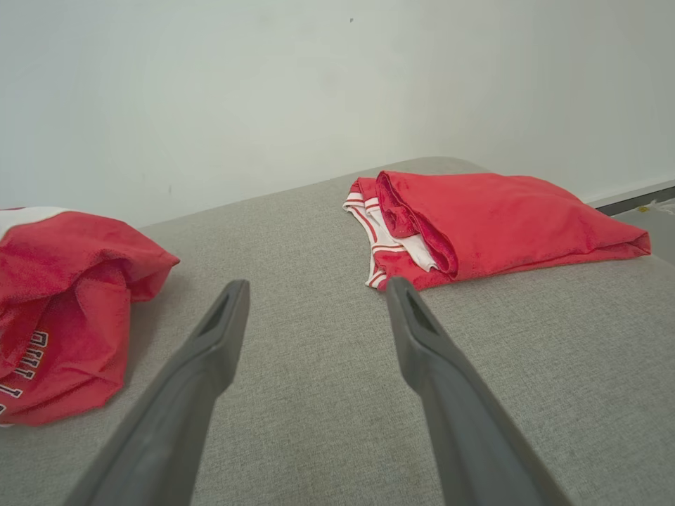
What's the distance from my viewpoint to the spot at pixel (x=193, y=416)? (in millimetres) About 66 millimetres.
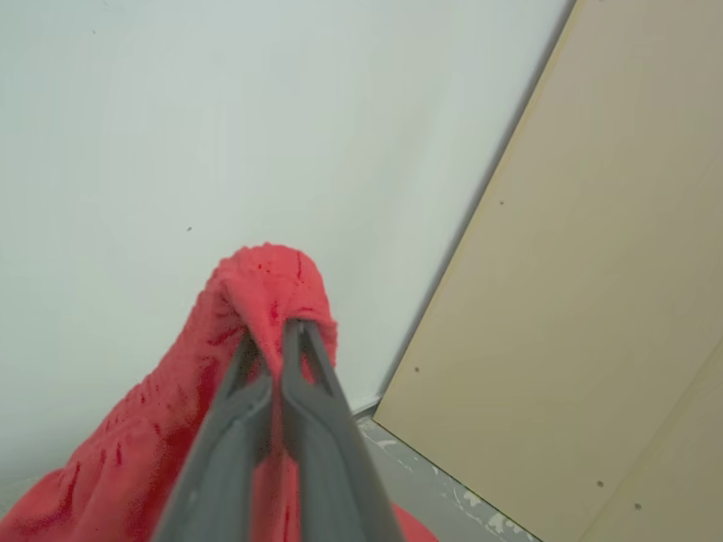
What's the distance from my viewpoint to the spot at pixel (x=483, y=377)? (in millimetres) About 1266 millimetres.
